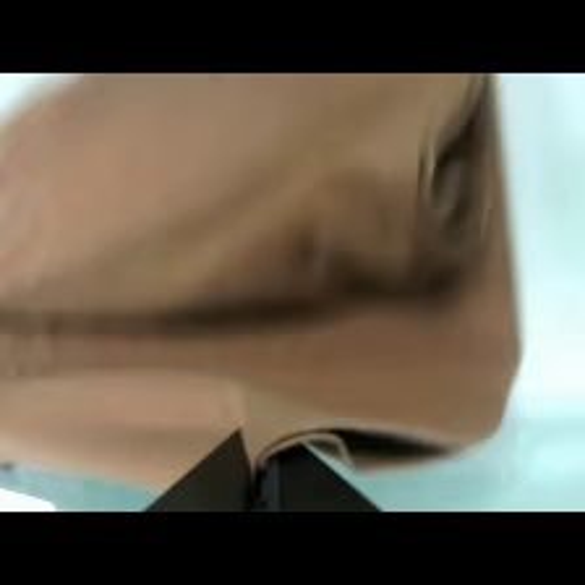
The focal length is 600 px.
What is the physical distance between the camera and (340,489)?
14.3cm

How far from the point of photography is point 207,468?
0.158m

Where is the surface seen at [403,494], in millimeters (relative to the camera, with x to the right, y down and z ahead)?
(66, 76, 266)

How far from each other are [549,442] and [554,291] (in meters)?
0.058

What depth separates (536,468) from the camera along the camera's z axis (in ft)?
0.754

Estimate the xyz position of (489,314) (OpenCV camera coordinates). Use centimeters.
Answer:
(9.0, -0.4, 22.9)

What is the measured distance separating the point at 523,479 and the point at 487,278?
0.263ft

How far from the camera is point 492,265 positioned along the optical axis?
22.4 centimetres

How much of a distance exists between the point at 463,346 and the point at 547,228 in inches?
2.11

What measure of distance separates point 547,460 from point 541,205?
0.313 feet

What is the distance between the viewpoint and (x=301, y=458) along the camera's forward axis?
16.3cm

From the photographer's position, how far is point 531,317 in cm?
21.9

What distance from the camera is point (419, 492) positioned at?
26.2 centimetres

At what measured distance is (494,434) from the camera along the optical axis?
0.237 meters

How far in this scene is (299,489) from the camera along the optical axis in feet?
0.470

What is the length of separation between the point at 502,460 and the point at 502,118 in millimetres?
130

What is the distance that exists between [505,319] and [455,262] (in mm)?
28

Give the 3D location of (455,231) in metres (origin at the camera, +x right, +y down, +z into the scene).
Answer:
(0.077, -0.036, 0.229)
